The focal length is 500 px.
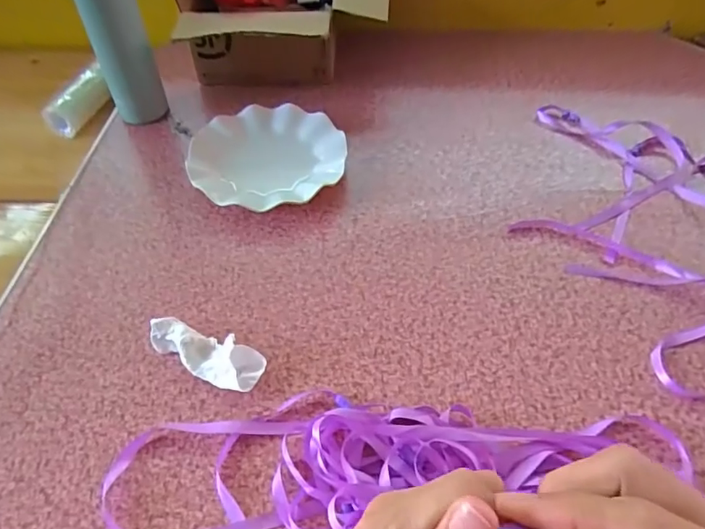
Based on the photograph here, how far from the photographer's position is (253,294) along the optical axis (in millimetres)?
474

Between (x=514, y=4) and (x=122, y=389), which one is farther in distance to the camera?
(x=514, y=4)

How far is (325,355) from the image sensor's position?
0.436m

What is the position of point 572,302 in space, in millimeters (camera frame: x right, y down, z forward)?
(200, 35, 477)

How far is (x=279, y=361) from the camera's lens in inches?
16.93

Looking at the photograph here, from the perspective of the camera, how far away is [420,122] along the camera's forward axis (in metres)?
0.650

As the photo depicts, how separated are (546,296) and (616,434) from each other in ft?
0.429

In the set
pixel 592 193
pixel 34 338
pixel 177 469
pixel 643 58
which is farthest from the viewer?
pixel 643 58

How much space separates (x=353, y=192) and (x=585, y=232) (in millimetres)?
243

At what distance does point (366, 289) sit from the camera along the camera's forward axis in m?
0.482

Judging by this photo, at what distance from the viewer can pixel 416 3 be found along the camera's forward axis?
76.3cm

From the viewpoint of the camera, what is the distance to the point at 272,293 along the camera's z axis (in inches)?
18.74

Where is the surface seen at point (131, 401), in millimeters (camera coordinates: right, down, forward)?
(-184, 114, 401)

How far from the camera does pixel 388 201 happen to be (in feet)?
1.834

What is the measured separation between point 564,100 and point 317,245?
406mm

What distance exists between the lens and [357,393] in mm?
414

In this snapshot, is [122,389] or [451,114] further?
[451,114]

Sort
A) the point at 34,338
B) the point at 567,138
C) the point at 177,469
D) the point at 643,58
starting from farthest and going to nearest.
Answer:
1. the point at 643,58
2. the point at 567,138
3. the point at 34,338
4. the point at 177,469

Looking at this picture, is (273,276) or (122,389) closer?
(122,389)

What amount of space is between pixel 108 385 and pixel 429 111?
501 millimetres

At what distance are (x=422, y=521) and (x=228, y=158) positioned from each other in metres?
0.470

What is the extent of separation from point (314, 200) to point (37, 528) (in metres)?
0.384

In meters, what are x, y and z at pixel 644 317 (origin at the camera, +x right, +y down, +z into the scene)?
(0.257, 0.047, 0.468)
